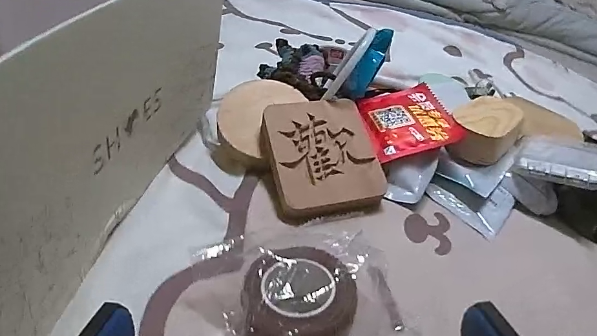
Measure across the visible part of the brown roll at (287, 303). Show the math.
Actual size: about 4.5 cm
Edges: (245, 319), (354, 280)
Size in pixels = sqrt((354 - 245)^2 + (319 - 280)^2) = 116 px
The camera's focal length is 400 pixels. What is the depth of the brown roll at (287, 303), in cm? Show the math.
Depth = focal length * actual size / size in pixels = 400 * 4.5 / 116 = 15.5 cm
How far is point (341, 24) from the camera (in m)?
0.47
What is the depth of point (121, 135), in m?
0.17
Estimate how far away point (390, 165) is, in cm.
24.3
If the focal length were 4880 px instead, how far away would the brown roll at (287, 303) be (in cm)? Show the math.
Depth = focal length * actual size / size in pixels = 4880 * 4.5 / 116 = 189.3 cm
